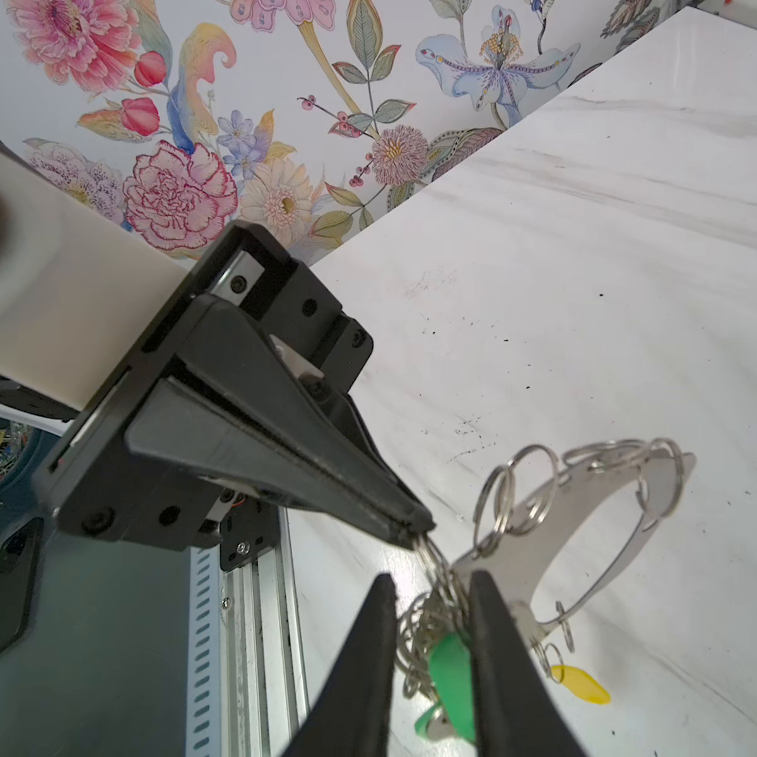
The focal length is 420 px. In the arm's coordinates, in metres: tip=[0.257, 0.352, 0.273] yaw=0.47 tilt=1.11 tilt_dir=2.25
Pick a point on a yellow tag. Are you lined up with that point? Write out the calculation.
Yellow tag: at (576, 679)
Going straight down, the gripper lands at: (570, 643)
Gap right in the picture ≈ -0.001 m
Gap up in the picture ≈ -0.019 m
Picture right, in the arm's axes = (cos(yaw), sin(yaw)) = (cos(0.47), sin(0.47)) = (0.892, 0.453)
Picture up, in the arm's axes = (-sin(yaw), cos(yaw)) = (-0.453, 0.892)
Move = gap right × picture right + gap up × picture up = -0.001 × (0.892, 0.453) + (-0.019) × (-0.453, 0.892) = (0.008, -0.017) m
Target = tip + move = (0.257, 0.352) + (0.008, -0.017) = (0.265, 0.335) m
Length of the move = √(0.008² + (-0.017)²) = 0.019 m
Lined up (within 0.02 m)? 0.019 < 0.02, so yes
